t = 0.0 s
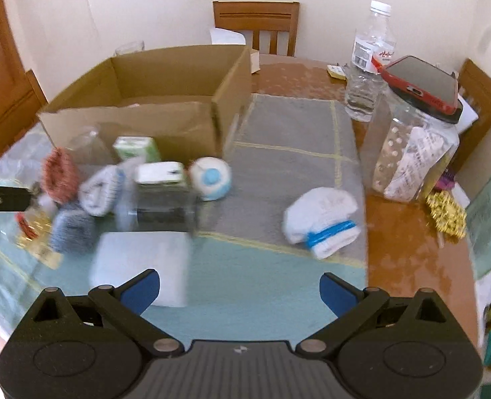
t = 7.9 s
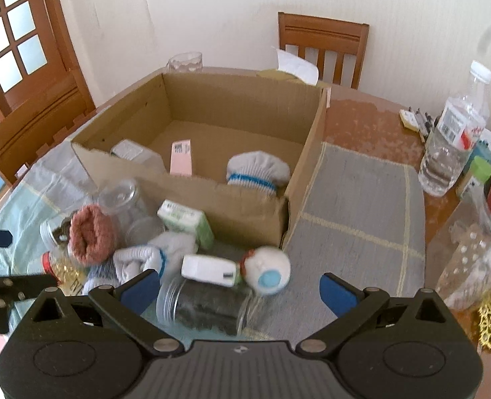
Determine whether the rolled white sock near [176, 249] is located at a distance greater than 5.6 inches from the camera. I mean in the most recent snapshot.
Yes

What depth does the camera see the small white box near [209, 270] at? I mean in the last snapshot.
7.7 inches

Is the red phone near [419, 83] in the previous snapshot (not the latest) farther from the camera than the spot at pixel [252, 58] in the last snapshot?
No

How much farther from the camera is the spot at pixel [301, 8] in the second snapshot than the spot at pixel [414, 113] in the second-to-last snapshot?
24.7 inches

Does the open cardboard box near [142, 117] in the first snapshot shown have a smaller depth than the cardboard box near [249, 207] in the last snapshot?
No

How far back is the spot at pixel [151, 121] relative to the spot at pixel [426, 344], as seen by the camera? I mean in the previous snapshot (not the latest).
8.0 inches

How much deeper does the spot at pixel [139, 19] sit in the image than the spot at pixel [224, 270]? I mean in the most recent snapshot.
36.8 inches

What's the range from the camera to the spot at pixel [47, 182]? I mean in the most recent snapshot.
15.0 inches

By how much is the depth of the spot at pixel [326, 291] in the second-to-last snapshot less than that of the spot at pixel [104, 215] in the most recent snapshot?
3.8 inches

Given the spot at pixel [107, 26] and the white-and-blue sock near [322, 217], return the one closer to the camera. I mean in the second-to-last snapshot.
The white-and-blue sock near [322, 217]

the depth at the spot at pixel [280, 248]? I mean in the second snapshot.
9.4 inches

